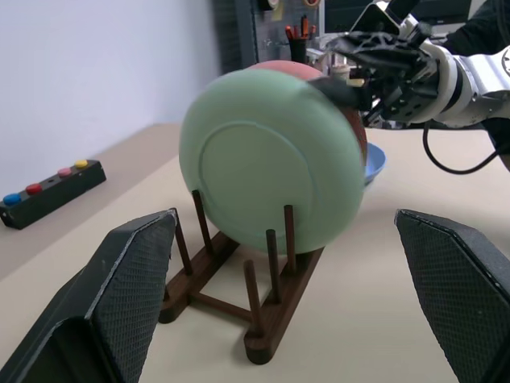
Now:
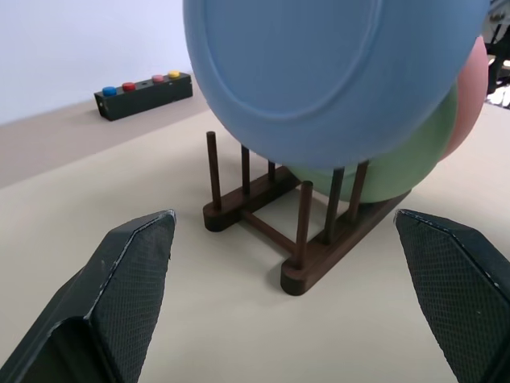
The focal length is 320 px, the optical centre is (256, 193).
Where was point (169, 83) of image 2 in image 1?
[79, 174]
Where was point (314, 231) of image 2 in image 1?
[264, 293]
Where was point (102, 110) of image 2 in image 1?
[7, 220]
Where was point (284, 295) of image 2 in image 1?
[253, 367]
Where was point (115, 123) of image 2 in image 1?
[26, 231]
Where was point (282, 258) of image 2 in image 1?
[242, 330]
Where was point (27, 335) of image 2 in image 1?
on the gripper
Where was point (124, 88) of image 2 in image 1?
[29, 191]
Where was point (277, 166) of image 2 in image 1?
[212, 235]
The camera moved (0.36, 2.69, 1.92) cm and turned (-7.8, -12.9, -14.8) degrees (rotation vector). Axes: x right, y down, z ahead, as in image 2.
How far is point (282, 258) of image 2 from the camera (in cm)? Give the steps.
Same point in image 1: (242, 330)
Lens distortion: small
Corrected for the turn = (242, 330) rotated by (7.8, 12.9, 14.8) degrees = (285, 283)
Parallax in y = 283 - 258 = 25 px
Pixels from centre = 283 - 193 = 90 px
Depth = (focal length × move down - pixels from centre × move ahead) / parallax = (320 × 2.69 - 90 × 1.92) / 25 = (860.8 - 172.8) / 25 = 688 / 25 = 27.5 cm
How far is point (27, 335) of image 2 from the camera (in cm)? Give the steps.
Same point in image 1: it moves with the camera, so can't triangulate
Depth ≈ 5.5 cm
